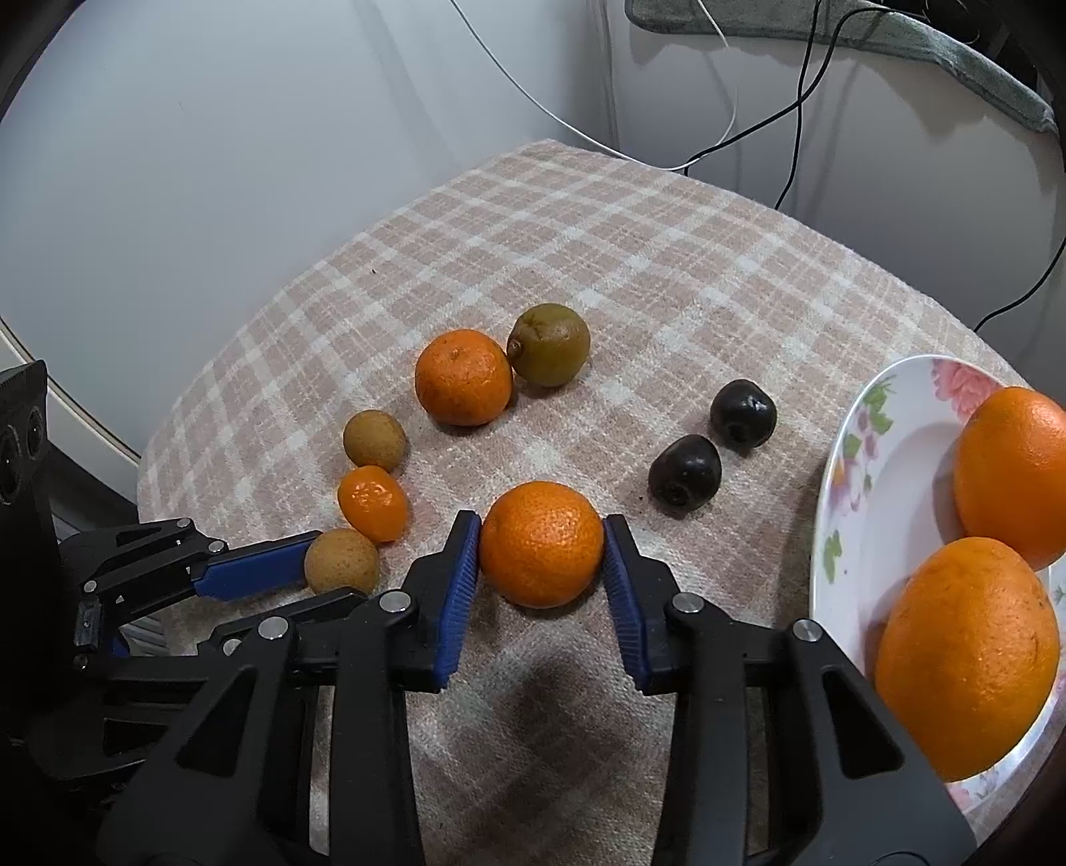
The brown round fruit sits 11cm from the camera.
The floral white plate sits 10cm from the camera.
For the mandarin, the width is 3cm.
Of the two, the mandarin and the checked tablecloth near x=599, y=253, the farther is the checked tablecloth.
